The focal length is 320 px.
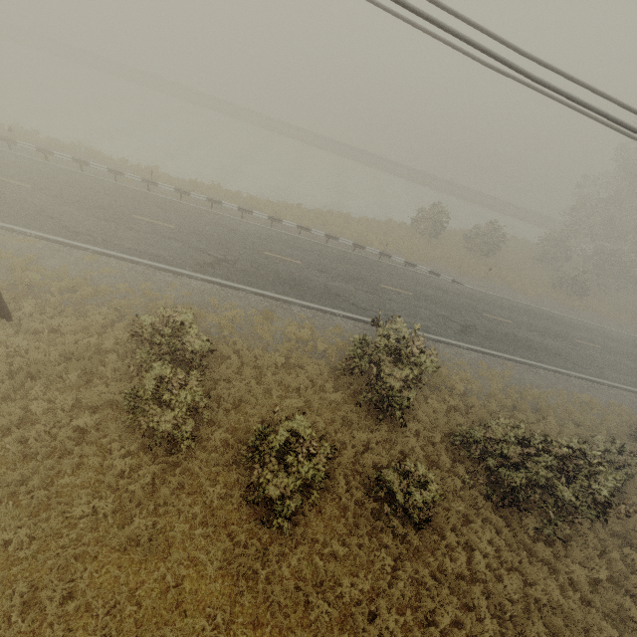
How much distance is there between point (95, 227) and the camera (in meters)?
16.0

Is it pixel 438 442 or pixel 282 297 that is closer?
pixel 438 442

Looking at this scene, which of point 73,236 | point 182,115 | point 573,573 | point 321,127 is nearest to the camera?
point 573,573

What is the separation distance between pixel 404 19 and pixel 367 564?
13.2 meters

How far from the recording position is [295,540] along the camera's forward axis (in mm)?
8562

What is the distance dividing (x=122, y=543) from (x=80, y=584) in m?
1.20

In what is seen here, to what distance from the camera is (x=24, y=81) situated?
3102cm

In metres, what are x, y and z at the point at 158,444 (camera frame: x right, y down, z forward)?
(-4.68, 3.69, 9.34)

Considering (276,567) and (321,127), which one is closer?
(276,567)

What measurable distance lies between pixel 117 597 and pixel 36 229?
1548 centimetres

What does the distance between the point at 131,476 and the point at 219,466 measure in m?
2.35

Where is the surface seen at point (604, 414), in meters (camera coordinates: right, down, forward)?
(14.98, 5.03, 16.67)

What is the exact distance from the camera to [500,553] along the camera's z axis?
10.2 metres

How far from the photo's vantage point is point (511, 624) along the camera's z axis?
28.7 feet

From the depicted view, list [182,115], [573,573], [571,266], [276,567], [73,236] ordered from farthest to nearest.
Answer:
[182,115] > [571,266] > [73,236] > [573,573] > [276,567]

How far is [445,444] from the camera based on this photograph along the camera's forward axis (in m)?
12.5

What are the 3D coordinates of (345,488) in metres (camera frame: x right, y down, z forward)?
(0.90, 5.57, 10.45)

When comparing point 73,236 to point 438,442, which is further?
point 73,236

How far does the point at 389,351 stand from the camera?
11.8m

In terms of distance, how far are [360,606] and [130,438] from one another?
25.7 feet
